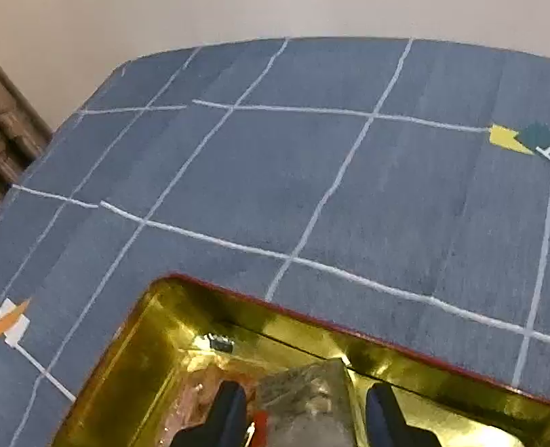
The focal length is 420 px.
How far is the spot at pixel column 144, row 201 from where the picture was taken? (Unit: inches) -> about 12.0 inches
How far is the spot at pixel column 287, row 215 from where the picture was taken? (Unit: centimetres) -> about 24.5 centimetres
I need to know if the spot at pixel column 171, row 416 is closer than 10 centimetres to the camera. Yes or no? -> no
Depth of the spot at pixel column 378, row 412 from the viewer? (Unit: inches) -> about 3.8 inches
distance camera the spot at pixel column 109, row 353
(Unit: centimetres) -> about 16.0 centimetres
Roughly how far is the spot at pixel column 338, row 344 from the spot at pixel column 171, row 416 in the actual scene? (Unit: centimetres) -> about 8.2 centimetres
